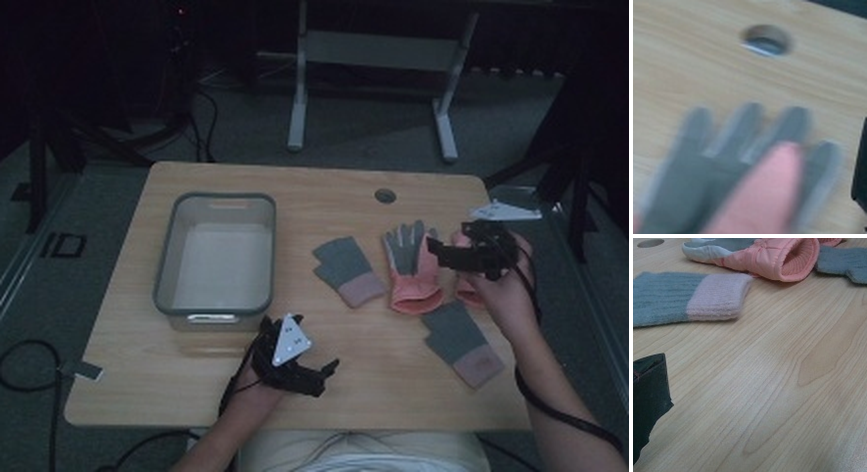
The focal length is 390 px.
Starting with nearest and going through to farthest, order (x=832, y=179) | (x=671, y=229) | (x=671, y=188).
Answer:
(x=671, y=229) → (x=671, y=188) → (x=832, y=179)

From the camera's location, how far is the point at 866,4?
156.9 centimetres

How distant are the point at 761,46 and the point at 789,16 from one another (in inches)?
2.39

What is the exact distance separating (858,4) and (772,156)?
145.3cm

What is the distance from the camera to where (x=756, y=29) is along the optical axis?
0.402 m

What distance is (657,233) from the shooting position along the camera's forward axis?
0.705ft

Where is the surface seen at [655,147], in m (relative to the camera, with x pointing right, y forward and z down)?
(-0.074, 0.292, 0.024)

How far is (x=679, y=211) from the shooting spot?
8.93 inches

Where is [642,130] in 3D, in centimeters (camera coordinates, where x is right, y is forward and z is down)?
(-8.6, 30.0, 1.1)

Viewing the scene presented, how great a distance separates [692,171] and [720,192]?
0.078 ft

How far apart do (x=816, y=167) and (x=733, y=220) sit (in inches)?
3.17

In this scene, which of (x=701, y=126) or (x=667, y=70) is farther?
(x=667, y=70)

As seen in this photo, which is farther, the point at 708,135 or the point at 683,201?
the point at 708,135

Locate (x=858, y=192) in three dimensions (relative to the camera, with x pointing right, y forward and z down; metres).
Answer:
(0.026, 0.101, 0.019)

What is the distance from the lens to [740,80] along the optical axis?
35.3 centimetres

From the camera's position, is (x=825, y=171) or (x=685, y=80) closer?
(x=825, y=171)

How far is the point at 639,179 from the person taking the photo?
0.272 meters

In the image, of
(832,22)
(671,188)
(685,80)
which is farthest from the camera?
(832,22)

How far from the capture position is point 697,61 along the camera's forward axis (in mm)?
360

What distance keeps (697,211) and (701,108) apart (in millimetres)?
92

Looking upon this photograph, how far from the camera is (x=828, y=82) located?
37.0cm

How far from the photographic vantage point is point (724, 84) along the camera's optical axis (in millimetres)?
347

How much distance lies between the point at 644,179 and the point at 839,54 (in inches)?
9.08
